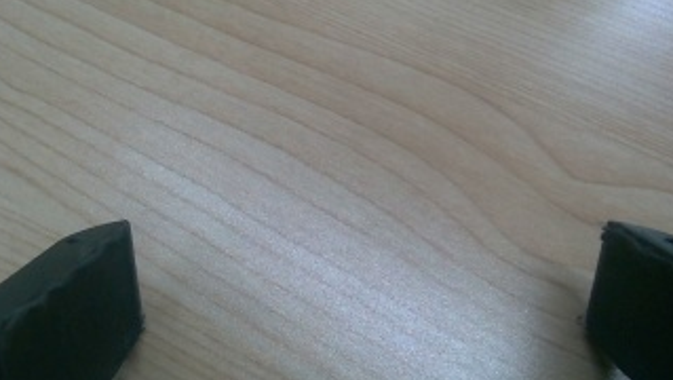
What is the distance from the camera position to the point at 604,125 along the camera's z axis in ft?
0.406

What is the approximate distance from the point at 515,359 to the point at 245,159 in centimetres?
7.7

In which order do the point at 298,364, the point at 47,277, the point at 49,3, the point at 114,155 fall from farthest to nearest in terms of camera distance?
1. the point at 49,3
2. the point at 114,155
3. the point at 298,364
4. the point at 47,277

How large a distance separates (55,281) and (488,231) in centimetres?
8.8

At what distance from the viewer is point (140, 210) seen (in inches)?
4.20

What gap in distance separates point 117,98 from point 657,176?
0.141 metres

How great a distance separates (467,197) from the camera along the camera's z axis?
4.42 inches

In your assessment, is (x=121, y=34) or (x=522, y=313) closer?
(x=522, y=313)

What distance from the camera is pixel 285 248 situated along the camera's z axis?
104 mm

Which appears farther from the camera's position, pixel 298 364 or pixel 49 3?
pixel 49 3

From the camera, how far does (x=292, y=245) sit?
10.5 cm

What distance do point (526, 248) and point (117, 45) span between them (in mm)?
123

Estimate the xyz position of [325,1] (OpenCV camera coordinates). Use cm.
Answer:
(-0.3, -5.8, 14.2)

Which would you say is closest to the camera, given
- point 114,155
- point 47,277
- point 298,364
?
point 47,277

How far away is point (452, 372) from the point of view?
0.094 metres

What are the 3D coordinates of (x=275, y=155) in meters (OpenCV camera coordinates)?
(-0.015, -0.009, 0.116)

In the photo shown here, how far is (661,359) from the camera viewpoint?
7.1cm

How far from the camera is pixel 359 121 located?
0.121 m

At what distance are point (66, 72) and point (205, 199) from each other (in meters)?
0.058

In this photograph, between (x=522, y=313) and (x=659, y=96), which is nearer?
(x=522, y=313)

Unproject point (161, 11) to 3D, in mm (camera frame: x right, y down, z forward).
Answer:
(-53, -54, 138)

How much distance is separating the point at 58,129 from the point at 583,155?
0.444ft

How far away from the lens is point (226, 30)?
0.135 meters
